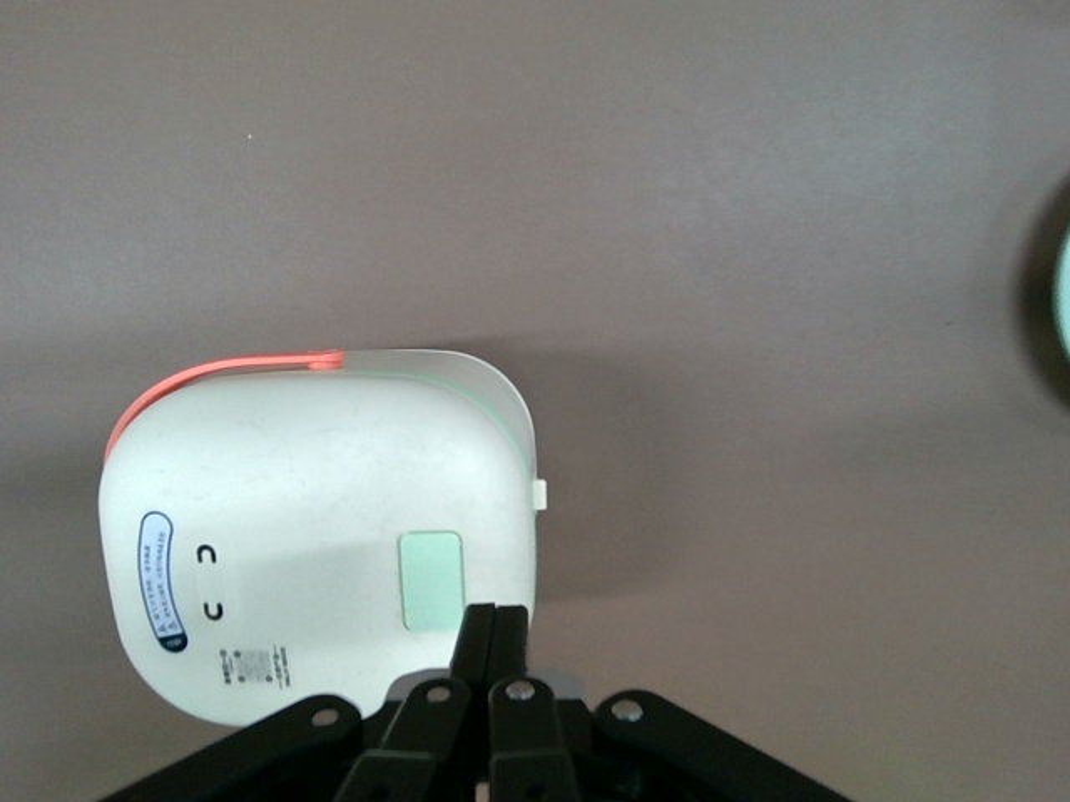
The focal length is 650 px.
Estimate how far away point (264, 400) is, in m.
0.262
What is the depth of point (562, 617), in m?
0.462
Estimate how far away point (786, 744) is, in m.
0.473
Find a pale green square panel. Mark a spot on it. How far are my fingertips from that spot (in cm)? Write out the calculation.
Where the fingertips would meet: pixel (502, 623), depth ≈ 15.5 cm
Pale green square panel: pixel (433, 580), depth ≈ 27.6 cm
Forward = object depth − fingertip depth = 27.6 − 15.5 = 12.1 cm
Right of the fingertips ≈ -3.7 cm
Down from the fingertips ≈ 2.3 cm
Distance = √(forward² + right² + down²) = √(12.1² + (-3.7)² + 2.3²) = 12.9 cm
